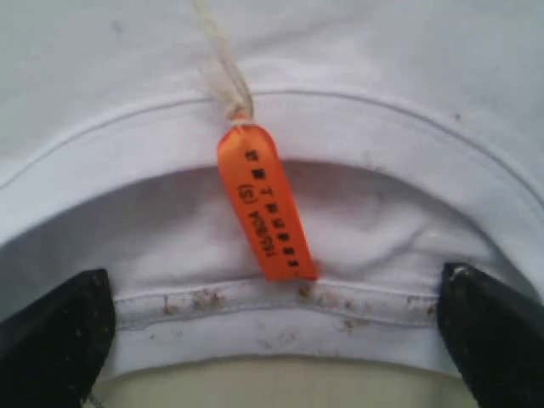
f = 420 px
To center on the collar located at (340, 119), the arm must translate right.
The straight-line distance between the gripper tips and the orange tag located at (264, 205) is 3.3 cm.
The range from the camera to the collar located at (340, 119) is 11.1 cm.
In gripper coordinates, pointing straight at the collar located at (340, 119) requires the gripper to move up.
